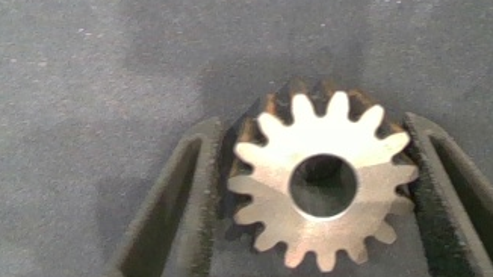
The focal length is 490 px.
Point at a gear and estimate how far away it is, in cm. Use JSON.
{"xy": [328, 212], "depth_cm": 11.2}
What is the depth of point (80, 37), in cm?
12.2
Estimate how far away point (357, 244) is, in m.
0.111
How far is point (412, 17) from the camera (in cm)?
11.9
